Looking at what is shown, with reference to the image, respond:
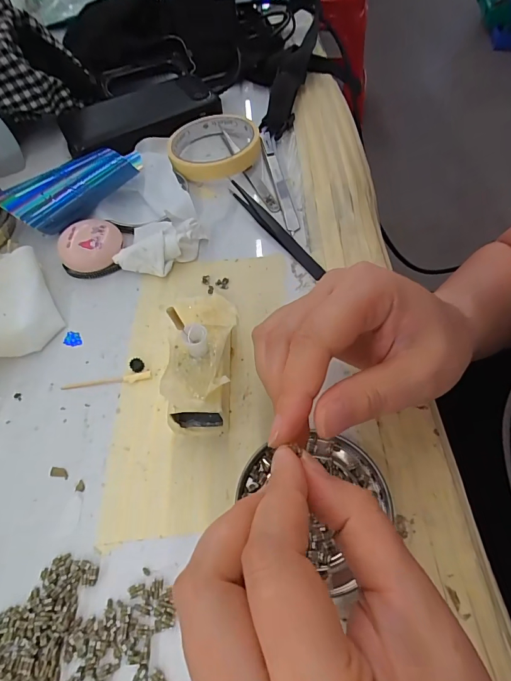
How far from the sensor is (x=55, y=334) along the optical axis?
275mm

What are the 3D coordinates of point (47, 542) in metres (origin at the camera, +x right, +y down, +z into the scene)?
(-0.111, 0.108, 0.206)

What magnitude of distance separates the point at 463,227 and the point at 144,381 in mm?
1678

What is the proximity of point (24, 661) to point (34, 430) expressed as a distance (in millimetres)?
116

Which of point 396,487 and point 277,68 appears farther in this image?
point 277,68

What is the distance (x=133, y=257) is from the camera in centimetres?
29.0

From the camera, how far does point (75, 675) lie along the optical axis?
17.4cm

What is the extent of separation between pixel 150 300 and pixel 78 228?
84 millimetres

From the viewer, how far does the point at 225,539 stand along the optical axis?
11.8 centimetres

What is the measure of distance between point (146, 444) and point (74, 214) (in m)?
0.206

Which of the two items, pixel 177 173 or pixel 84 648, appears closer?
pixel 84 648

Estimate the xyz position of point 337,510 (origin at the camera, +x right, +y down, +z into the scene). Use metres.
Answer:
(0.028, 0.057, 0.129)

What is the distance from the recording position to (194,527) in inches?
8.18

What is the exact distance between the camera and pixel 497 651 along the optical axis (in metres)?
0.172

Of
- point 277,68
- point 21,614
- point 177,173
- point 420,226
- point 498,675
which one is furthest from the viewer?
point 420,226

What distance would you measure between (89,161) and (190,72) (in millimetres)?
203

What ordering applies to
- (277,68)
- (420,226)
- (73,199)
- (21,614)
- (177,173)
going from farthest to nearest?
(420,226) → (277,68) → (177,173) → (73,199) → (21,614)

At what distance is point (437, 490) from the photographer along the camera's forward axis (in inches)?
8.28

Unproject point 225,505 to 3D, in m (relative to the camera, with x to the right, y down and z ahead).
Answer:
(-0.017, 0.091, 0.213)

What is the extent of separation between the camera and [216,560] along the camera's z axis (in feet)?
0.369

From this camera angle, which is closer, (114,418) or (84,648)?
(84,648)

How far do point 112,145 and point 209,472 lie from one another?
324 mm

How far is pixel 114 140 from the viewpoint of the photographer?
0.368 metres
